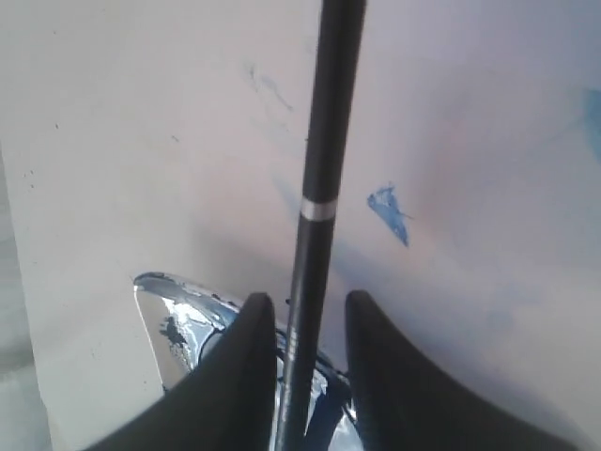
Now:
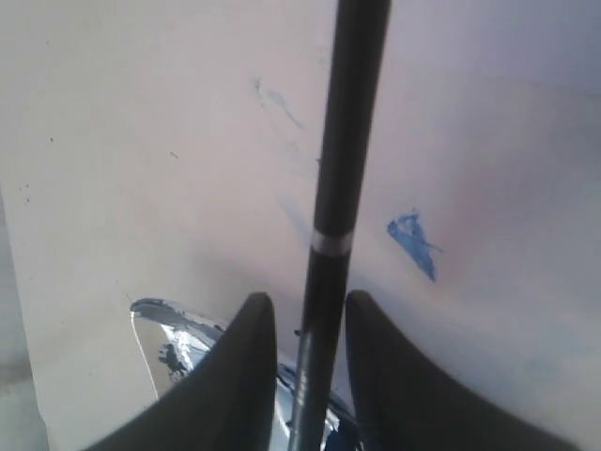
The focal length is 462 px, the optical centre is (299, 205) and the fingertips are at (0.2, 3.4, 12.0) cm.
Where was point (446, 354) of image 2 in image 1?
[418, 313]
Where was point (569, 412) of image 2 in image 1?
[521, 359]
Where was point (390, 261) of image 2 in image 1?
[369, 230]
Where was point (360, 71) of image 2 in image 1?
[339, 58]
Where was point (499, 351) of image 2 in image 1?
[461, 308]
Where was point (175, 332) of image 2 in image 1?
[175, 305]
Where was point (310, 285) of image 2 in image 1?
[299, 254]
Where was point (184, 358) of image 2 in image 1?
[184, 330]
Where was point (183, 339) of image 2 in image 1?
[183, 312]
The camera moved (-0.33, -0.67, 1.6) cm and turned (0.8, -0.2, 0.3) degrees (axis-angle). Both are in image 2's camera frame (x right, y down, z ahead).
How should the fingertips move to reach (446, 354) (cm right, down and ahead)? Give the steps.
Match in image 1: (418, 313)
Lens distortion: small
With the camera's turn undone = (418, 313) rotated by (-0.8, 0.2, -0.3) degrees = (421, 319)
Parallax in y = 319 - 354 = -35 px
Pixels from centre = 319 - 205 = 114 px
Depth = (focal length × move down - pixels from centre × move ahead) / parallax = (462 × (-0.67) - 114 × 1.6) / (-35) = (-309.54 - 182.4) / (-35) = -491.94 / (-35) = 14.1 cm
Right of the camera = (x - centre x) × depth / focal length = (446 - 299) × 14.1 / 462 = 4.5 cm
Down from the camera = (y - centre y) × depth / focal length = (354 - 205) × 14.1 / 462 = 4.5 cm
From the fingertips = (right, down, depth) - fingertips = (4.5, 4.5, 14.1) - (0.2, 3.4, 12.0) = (4.3, 1.1, 2.1) cm
Would the fingertips close on that exact spot? no
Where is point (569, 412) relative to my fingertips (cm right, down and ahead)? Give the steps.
Match in image 1: (521, 359)
Lens distortion: small
With the camera's turn undone = (521, 359) rotated by (-0.8, 0.2, -0.3) degrees = (525, 365)
Parallax in y = 365 - 412 = -47 px
Pixels from centre = 365 - 205 = 160 px
Depth = (focal length × move down - pixels from centre × move ahead) / parallax = (462 × (-0.67) - 160 × 1.6) / (-47) = (-309.54 - 256) / (-47) = -565.54 / (-47) = 12.0 cm
Right of the camera = (x - centre x) × depth / focal length = (569 - 299) × 12.0 / 462 = 7.0 cm
Down from the camera = (y - centre y) × depth / focal length = (412 - 205) × 12.0 / 462 = 5.4 cm
From the fingertips = (right, down, depth) - fingertips = (7.0, 5.4, 12.0) - (0.2, 3.4, 12.0) = (6.8, 2.0, 0.0) cm
Would the fingertips close on that exact spot? no
